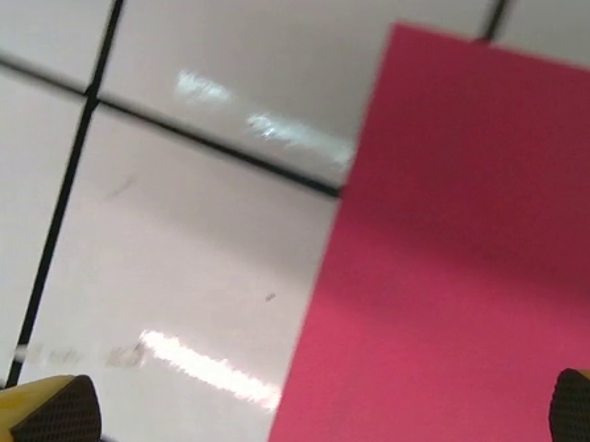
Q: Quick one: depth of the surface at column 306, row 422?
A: Maybe 14.8 cm.
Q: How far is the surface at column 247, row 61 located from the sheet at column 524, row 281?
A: Just about 9.2 cm.
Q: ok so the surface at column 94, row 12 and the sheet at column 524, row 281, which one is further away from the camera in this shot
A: The farther one is the surface at column 94, row 12.
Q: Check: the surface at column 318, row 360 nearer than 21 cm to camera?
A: yes
